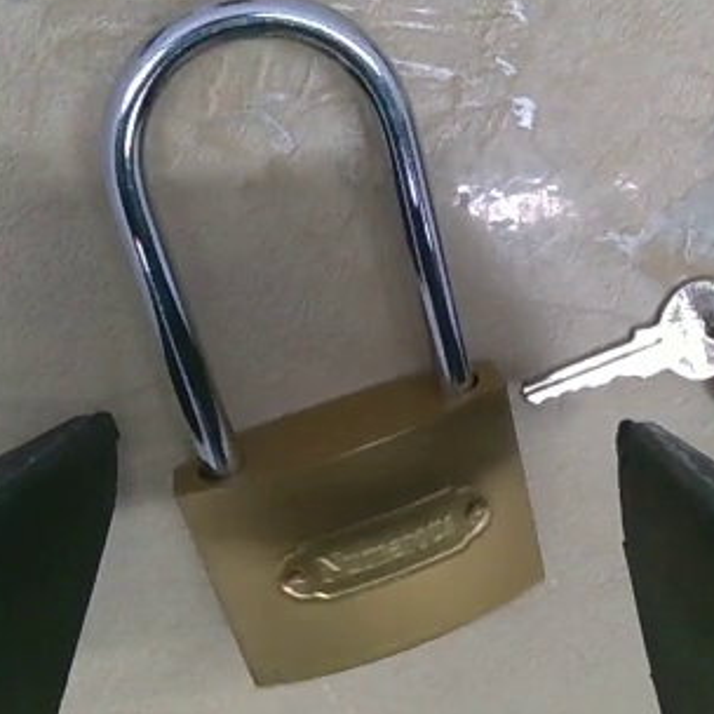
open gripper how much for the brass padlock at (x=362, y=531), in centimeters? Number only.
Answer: 4.7
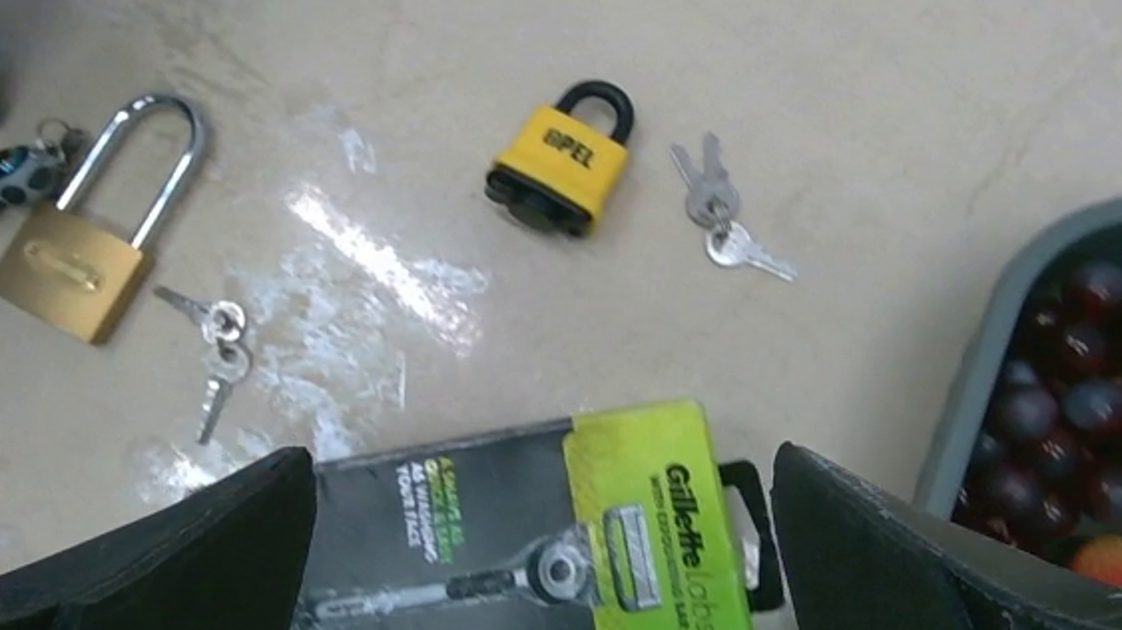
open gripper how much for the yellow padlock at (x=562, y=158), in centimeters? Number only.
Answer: 4.4
